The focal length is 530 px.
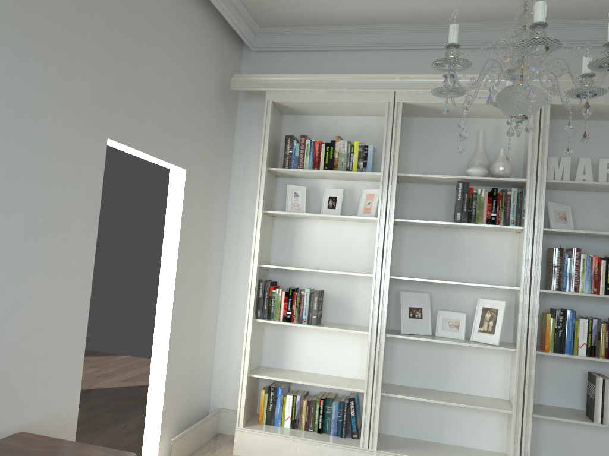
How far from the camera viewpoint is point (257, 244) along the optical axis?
392cm

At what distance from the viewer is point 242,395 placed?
12.7ft

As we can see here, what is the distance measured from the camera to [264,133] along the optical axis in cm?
398

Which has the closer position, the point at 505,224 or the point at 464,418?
the point at 505,224

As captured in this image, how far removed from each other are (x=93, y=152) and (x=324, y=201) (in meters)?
1.91

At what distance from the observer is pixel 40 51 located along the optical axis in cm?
224

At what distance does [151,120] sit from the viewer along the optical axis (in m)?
3.14

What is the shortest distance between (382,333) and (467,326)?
0.70 m

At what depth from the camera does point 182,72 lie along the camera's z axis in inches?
137

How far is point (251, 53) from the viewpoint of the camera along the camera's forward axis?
4.45m

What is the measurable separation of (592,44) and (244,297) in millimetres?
3239

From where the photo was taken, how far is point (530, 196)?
3502 millimetres

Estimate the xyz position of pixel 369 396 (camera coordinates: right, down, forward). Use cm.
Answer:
(45, 116, 364)

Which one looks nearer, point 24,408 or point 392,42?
point 24,408

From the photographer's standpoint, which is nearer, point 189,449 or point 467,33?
point 189,449

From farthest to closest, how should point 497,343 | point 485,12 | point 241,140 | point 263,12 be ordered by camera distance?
point 241,140, point 263,12, point 485,12, point 497,343

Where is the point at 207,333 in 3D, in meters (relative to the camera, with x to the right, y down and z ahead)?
(-0.76, 0.84, 4.15)

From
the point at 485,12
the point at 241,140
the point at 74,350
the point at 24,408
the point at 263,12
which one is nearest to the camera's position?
the point at 24,408

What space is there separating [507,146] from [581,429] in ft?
6.77

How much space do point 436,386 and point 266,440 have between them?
1304mm

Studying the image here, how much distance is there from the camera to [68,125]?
2448 mm

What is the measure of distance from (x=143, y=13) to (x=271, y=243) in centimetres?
198

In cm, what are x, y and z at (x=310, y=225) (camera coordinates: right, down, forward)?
(5, -2, 422)
